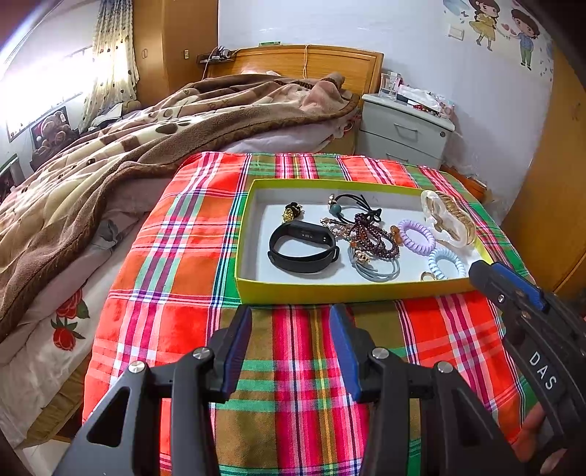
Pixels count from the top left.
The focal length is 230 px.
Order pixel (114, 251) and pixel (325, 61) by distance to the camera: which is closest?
Pretty sure it's pixel (114, 251).
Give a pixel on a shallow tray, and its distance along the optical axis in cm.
(341, 291), 16.8 cm
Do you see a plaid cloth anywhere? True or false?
true
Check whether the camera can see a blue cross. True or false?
false
